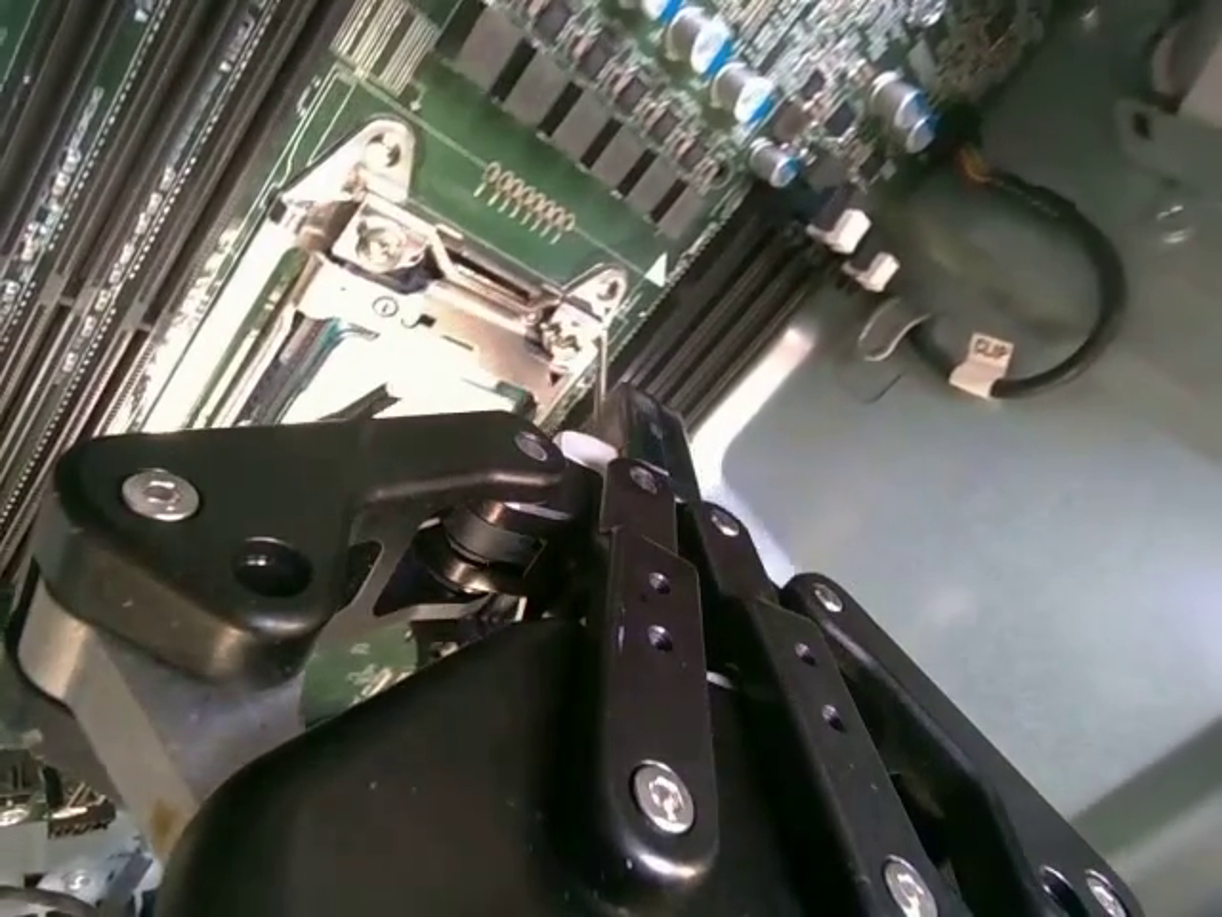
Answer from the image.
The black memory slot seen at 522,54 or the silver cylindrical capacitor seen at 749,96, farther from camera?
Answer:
The silver cylindrical capacitor.
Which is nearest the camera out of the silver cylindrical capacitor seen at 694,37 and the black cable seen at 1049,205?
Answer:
The silver cylindrical capacitor.
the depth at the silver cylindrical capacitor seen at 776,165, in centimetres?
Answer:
About 15 centimetres.
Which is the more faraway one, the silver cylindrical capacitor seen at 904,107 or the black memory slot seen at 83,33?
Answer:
The silver cylindrical capacitor.
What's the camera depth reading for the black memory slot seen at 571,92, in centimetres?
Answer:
About 12 centimetres.
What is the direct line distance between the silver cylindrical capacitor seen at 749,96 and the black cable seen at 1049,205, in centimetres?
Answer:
About 7 centimetres.
